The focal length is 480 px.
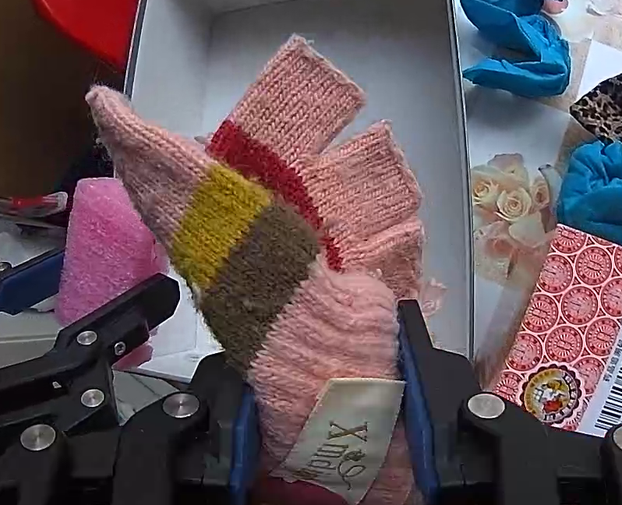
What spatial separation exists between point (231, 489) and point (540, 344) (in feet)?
0.398

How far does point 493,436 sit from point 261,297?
4.9 centimetres

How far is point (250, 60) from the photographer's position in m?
0.358

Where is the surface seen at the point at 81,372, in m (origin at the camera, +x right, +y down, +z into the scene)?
(-0.070, 0.038, 0.133)

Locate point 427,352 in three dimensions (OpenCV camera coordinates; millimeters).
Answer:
(24, 22, 99)

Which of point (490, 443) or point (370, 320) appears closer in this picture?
point (490, 443)

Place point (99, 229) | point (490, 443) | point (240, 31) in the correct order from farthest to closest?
1. point (240, 31)
2. point (99, 229)
3. point (490, 443)

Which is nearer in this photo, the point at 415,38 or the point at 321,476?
the point at 321,476

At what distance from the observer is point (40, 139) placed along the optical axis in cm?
92.8

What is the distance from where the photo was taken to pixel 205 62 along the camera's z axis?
14.36 inches

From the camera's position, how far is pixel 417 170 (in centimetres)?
31.3

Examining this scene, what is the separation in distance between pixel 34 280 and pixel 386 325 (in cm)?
15.4

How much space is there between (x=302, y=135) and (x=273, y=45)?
0.275 meters

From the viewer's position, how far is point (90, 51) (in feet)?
2.099

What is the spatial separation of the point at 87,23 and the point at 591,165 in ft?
2.315

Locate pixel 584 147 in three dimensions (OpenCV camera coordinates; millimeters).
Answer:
(159, -57, 243)

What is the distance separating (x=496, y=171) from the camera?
0.979 feet

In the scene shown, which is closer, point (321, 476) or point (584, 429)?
point (321, 476)

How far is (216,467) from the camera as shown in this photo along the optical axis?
0.074m

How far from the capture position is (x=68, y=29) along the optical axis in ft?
1.947

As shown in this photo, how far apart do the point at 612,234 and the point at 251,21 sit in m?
0.311

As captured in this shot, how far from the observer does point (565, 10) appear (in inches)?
11.05

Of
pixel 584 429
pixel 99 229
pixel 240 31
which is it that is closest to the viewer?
pixel 584 429
